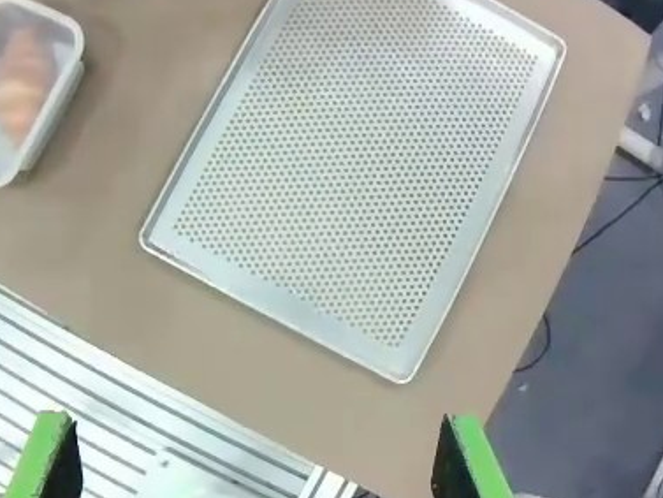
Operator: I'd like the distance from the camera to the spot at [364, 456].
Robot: It's roughly 62.6 centimetres from the lens.
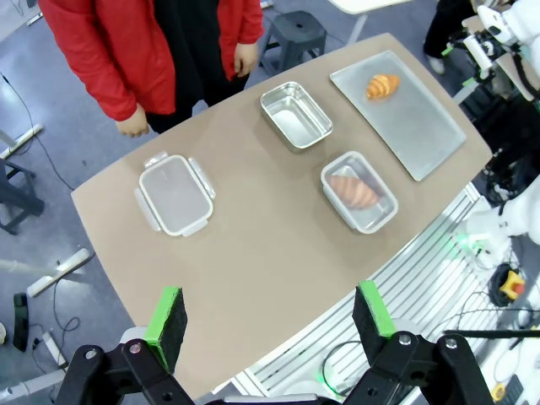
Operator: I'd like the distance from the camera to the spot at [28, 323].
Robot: It's roughly 128.5 centimetres from the lens.
